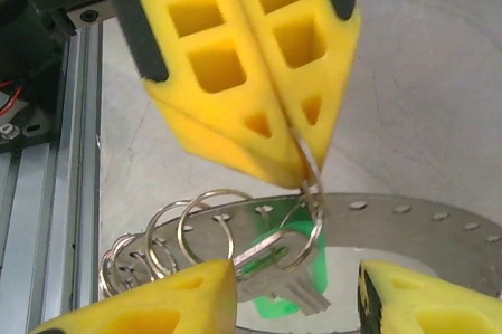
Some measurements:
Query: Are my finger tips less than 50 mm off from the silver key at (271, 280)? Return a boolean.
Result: True
